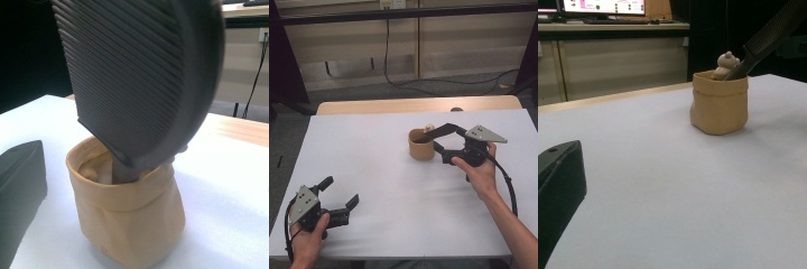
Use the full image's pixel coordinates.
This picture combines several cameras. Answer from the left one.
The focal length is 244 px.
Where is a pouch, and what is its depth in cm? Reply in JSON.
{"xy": [127, 219], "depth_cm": 15.2}
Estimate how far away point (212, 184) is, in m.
0.247
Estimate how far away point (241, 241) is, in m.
0.188
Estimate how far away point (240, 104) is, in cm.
147.4
